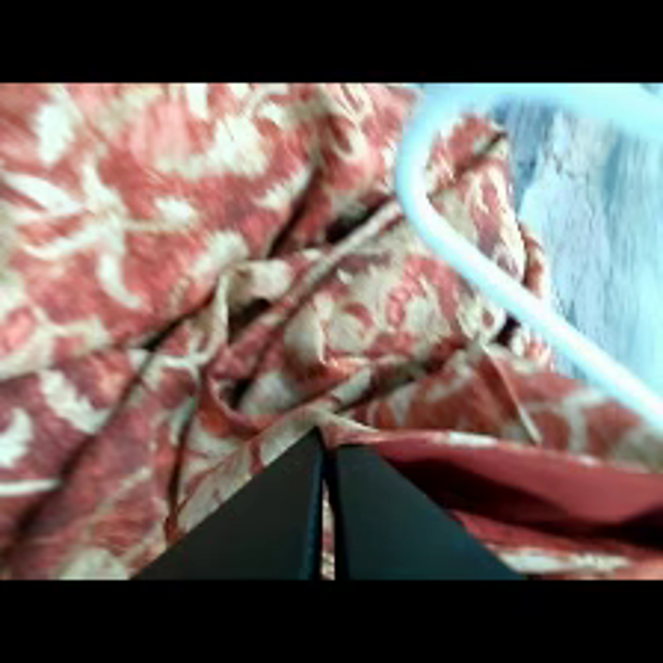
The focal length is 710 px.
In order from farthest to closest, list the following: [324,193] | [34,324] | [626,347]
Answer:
[626,347], [324,193], [34,324]

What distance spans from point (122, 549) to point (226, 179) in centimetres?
15.9

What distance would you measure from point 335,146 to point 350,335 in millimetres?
90

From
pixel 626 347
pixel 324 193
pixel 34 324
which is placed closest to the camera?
pixel 34 324

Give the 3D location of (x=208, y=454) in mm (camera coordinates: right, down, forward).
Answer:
(-43, 48, 303)

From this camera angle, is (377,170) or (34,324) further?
(377,170)

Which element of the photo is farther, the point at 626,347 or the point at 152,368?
the point at 626,347

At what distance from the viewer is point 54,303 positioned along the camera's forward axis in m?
0.252

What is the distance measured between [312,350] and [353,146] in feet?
0.335

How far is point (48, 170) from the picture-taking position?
248 millimetres

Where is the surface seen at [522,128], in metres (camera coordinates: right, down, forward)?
(0.162, -0.163, 0.542)

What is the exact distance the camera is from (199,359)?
12.05 inches

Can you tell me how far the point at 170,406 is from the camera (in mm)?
297

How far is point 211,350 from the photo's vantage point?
0.308 meters

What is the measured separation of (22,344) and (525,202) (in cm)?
40.8

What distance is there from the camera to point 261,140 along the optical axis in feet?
1.049

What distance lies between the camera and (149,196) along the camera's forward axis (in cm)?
28.3

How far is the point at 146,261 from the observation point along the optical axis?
0.930ft

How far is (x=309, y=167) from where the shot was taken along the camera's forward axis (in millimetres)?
338

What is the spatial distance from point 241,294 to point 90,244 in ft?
0.265

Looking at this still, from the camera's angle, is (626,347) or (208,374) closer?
(208,374)

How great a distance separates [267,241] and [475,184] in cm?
14.0

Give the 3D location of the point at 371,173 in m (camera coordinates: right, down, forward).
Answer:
(0.030, -0.083, 0.348)
